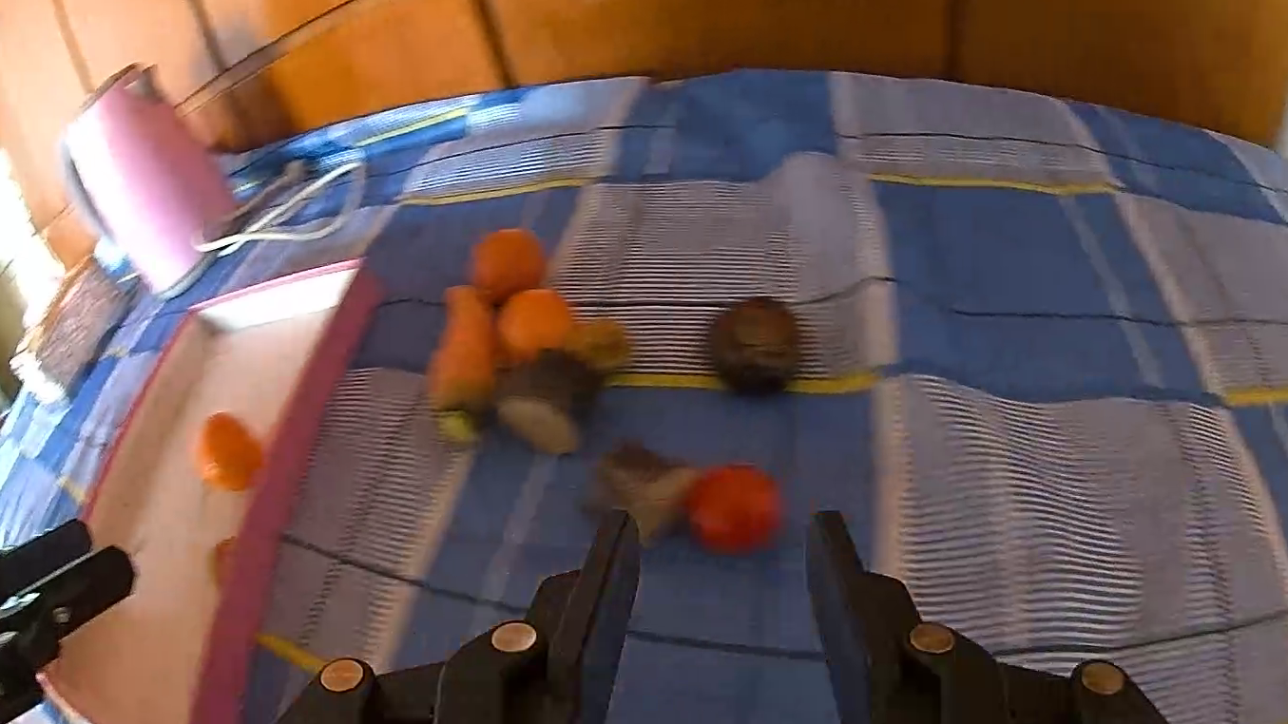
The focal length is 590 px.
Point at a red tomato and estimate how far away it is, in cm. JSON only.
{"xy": [736, 503], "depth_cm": 18.0}
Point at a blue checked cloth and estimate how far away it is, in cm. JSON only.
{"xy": [1111, 399], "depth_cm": 20.8}
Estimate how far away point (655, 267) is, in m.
0.296
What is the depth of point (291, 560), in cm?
19.8
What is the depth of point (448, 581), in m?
0.191
